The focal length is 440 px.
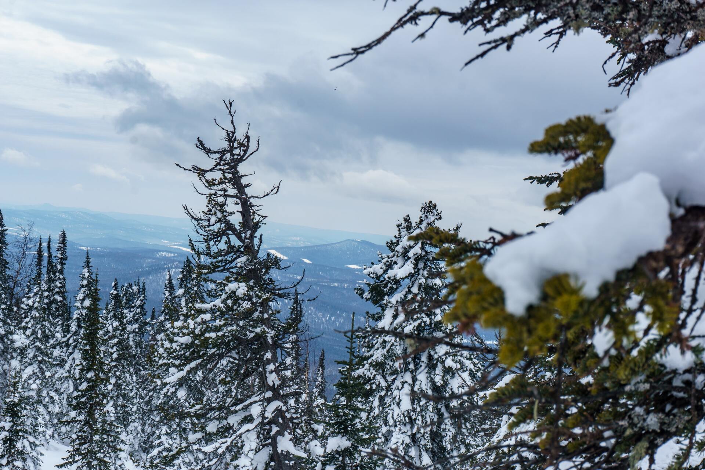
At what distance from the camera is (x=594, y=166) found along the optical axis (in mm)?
1806

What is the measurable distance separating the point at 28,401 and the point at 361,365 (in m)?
30.0

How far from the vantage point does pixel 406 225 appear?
17.4 m

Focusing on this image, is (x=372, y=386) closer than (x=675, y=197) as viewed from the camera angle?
No

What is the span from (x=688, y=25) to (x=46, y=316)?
55.5 m

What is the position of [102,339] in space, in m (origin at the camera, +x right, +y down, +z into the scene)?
(-14.39, 6.05, 25.41)

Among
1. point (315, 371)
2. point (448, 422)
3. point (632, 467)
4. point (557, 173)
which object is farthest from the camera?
point (315, 371)

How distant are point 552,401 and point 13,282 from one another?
29.4 m

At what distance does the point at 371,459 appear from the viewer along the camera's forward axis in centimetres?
1353

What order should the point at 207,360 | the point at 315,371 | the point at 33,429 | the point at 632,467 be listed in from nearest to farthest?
the point at 632,467 < the point at 207,360 < the point at 33,429 < the point at 315,371

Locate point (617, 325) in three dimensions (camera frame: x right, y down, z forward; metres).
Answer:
(0.90, 0.31, 1.49)

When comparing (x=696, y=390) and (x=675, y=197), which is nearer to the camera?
(x=675, y=197)

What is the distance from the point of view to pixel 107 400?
113 ft

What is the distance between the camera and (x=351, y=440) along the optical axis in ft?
46.5

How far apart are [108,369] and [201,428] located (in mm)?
20647

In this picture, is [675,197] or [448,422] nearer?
[675,197]

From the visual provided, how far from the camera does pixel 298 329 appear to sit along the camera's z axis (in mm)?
13820

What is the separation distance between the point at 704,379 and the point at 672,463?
1.06 meters

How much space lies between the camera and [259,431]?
1265 centimetres

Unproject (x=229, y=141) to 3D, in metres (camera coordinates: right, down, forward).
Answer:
(-3.88, -2.94, 13.86)

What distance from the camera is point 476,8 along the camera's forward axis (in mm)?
2463

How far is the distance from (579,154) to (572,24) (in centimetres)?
125

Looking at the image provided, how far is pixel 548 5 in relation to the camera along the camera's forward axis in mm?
2469
